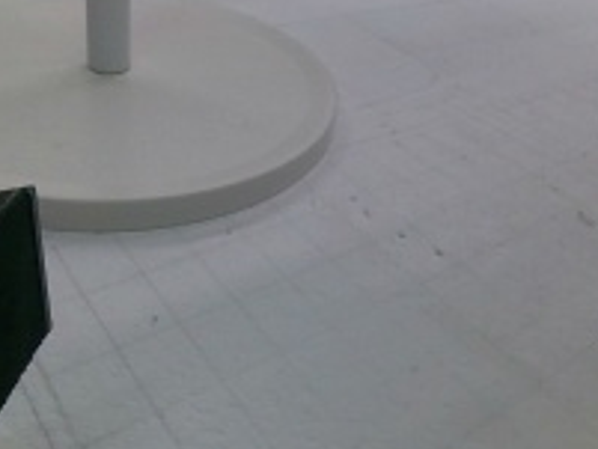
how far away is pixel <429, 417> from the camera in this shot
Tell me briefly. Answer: Pixel <429, 417> sits about 18.0 cm away.
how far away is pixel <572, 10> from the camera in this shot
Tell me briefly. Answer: Pixel <572, 10> sits about 50.3 cm away.
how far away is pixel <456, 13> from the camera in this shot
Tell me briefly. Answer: Pixel <456, 13> sits about 45.9 cm away.
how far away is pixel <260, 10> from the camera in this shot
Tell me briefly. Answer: Pixel <260, 10> sits about 40.8 cm away.
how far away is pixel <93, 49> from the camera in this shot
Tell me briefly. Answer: Pixel <93, 49> sits about 28.0 cm away.
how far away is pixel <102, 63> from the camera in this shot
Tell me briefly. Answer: Pixel <102, 63> sits about 28.3 cm away.
